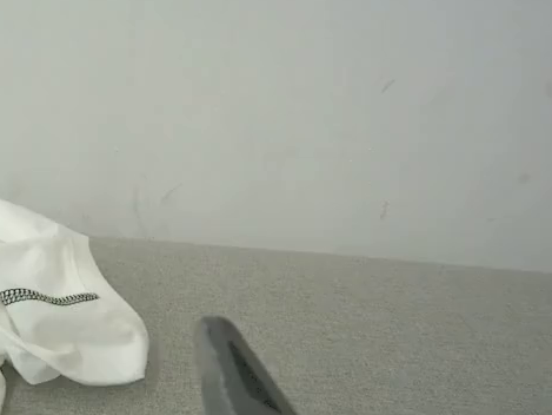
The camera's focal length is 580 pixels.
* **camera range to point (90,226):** 65 centimeters
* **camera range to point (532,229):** 69 centimeters
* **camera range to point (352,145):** 63 centimeters
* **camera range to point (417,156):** 64 centimeters
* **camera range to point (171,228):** 66 centimeters
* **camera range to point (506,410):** 35 centimeters
